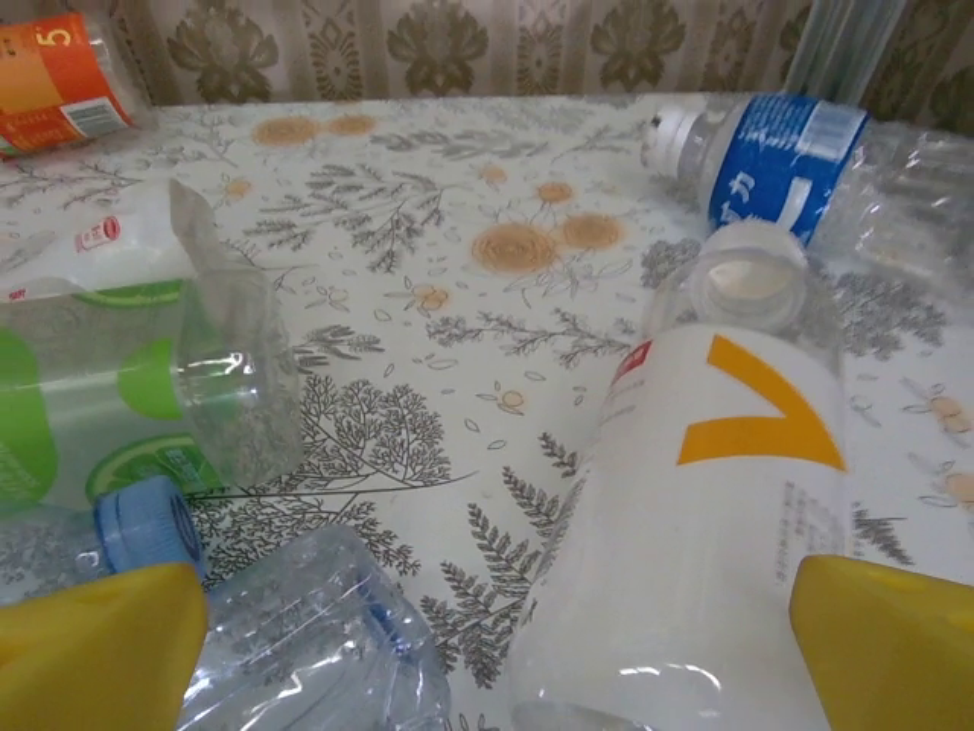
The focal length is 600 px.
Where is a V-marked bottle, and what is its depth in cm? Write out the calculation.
Location: (716, 488)
Opposite edges: (581, 470), (847, 498)
Size in pixels = √((847 - 581)² + (498 - 470)²) = 267 px
True size ≈ 5.8 cm
Distance from the camera = focal length × true size / size in pixels = 600 × 5.8 / 267 = 13.0 cm
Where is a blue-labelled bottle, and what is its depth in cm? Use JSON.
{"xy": [784, 145], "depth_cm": 24.6}
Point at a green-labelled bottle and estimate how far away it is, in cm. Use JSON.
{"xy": [90, 395], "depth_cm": 14.9}
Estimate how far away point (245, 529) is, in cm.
18.4
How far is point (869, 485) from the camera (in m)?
0.199
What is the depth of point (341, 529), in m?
0.181
